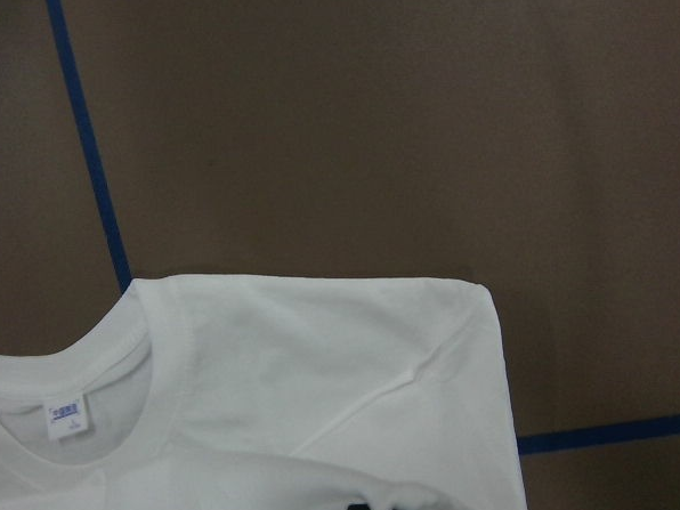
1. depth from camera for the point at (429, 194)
10.8 inches
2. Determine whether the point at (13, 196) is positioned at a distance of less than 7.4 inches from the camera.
No
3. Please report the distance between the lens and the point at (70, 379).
13.1 inches
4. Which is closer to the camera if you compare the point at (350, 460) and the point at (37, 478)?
The point at (350, 460)
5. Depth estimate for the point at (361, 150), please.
11.0 inches
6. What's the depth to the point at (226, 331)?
12.0 inches
